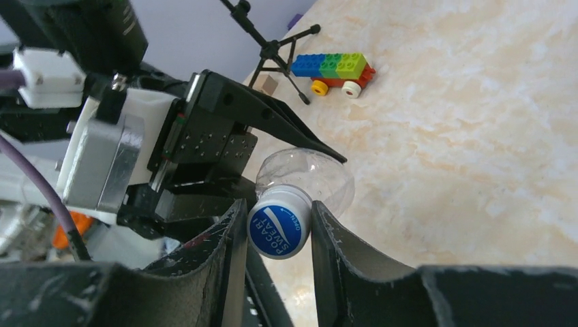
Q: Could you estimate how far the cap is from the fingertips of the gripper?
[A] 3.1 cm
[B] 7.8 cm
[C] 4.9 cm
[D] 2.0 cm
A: D
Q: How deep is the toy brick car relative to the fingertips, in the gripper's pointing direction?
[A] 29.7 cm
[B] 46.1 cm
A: A
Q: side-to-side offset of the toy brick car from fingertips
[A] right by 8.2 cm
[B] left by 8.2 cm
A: A
